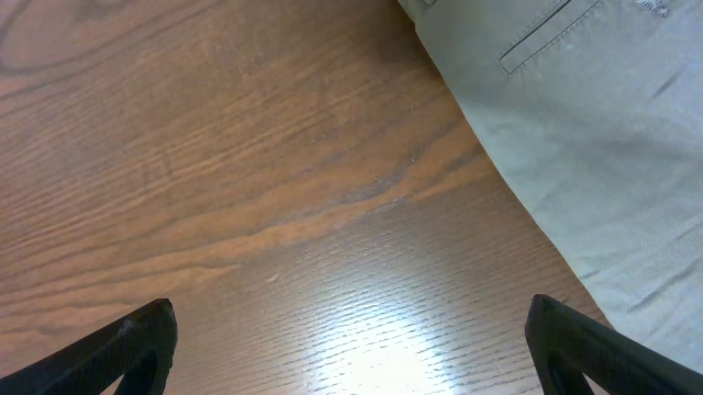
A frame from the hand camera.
Measured along the approach axis, the fingertips are short of the beige garment seen at (599, 187) by 12.1 cm.
The off-center distance of the beige garment seen at (599, 187) from the gripper centerline is 14.7 cm right.
